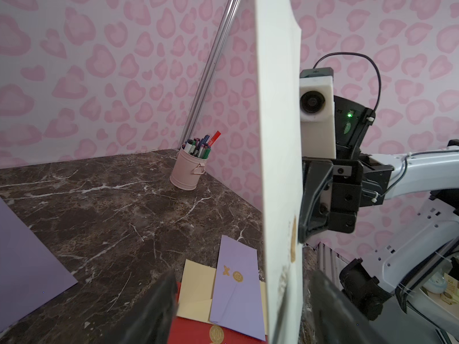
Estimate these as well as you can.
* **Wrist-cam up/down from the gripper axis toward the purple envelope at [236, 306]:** down
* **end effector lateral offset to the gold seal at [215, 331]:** left: 46 mm
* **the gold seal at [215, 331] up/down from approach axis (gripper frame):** down: 286 mm
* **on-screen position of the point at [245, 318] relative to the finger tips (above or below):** below
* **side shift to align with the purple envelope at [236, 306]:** left: 12 mm
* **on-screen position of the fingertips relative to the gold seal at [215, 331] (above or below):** above
